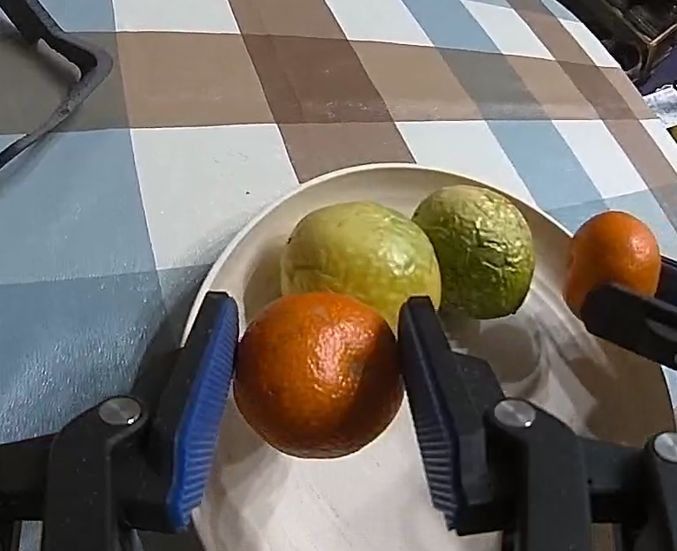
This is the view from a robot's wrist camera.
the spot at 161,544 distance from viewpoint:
5.4 inches
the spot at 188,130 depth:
8.4 inches
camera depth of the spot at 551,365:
8.6 inches
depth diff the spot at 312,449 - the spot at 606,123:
-9.7 inches
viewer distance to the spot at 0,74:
7.4 inches
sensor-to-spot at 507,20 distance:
15.2 inches
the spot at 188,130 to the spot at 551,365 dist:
7.2 inches
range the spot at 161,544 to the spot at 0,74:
7.6 inches
